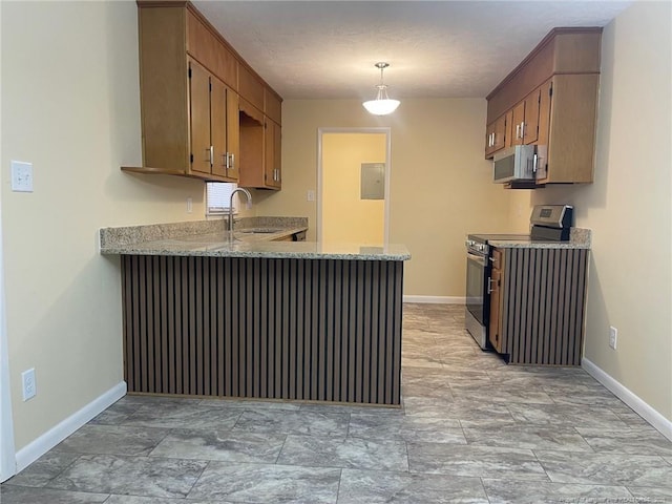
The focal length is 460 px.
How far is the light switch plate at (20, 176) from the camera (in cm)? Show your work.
Edge pixels: (22, 161), (22, 192)
Physical size: about 12.5 cm
Size in the image = 192 - 161 = 31 px
Distance = focal length * physical size / size in the image = 460 * 12.5 / 31 = 185.5 cm
